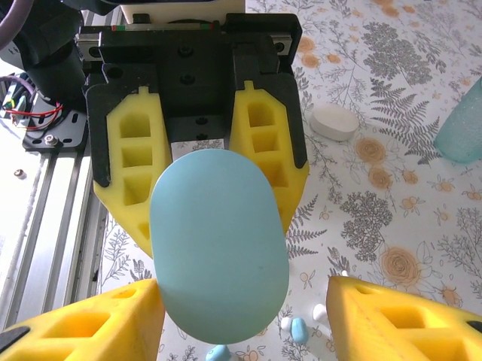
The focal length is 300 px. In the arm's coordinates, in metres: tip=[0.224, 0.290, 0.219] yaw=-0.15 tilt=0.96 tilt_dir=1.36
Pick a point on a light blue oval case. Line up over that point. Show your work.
Light blue oval case: at (220, 257)
Spot straight below the gripper: (246, 292)
Error right in the image ≈ -0.008 m
Error up in the image ≈ 0.008 m
Image right, in the arm's axes = (cos(yaw), sin(yaw)) = (cos(-0.15), sin(-0.15)) = (0.989, -0.149)
Image up, in the arm's axes = (-sin(yaw), cos(yaw)) = (0.149, 0.989)
Move = error right × image right + error up × image up = -0.008 × (0.989, -0.149) + 0.008 × (0.149, 0.989) = (-0.007, 0.009) m
Goal = tip + move = (0.224, 0.290) + (-0.007, 0.009) = (0.217, 0.299) m
Distance to move = √((-0.007)² + 0.009²) = 0.011 m
Already lined up (within 0.02 m)? 0.011 < 0.02, so yes
